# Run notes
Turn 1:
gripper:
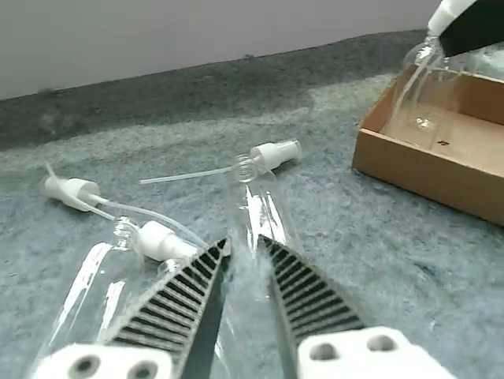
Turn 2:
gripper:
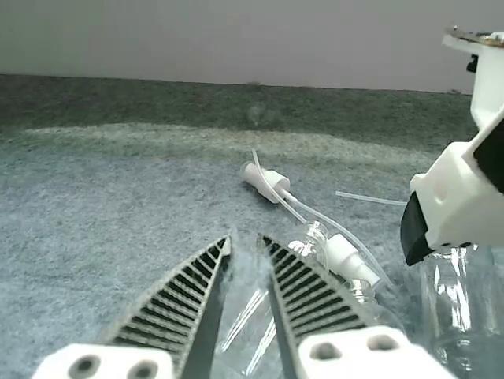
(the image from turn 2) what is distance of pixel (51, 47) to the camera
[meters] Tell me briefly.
The camera depth at pixel (51, 47) is 0.438 metres.
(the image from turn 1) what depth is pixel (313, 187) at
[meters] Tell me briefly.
Pixel (313, 187) appears at a camera distance of 0.290 metres.
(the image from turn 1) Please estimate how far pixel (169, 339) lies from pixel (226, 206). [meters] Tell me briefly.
The distance of pixel (169, 339) from pixel (226, 206) is about 0.191 metres.
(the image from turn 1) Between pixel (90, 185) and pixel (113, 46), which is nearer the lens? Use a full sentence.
Of pixel (113, 46) and pixel (90, 185), the shallower in depth is pixel (90, 185).
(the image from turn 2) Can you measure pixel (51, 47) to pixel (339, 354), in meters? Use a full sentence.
The segment joining pixel (51, 47) and pixel (339, 354) has a length of 0.493 metres.
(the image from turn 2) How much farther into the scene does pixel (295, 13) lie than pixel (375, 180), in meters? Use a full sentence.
Seen from the camera, pixel (295, 13) lies further off than pixel (375, 180) by about 0.075 metres.
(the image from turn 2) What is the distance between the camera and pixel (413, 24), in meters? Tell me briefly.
The distance between the lens and pixel (413, 24) is 0.387 metres.
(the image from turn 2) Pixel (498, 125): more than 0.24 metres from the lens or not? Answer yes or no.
No.
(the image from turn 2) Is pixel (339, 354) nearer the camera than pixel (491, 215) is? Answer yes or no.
Yes.
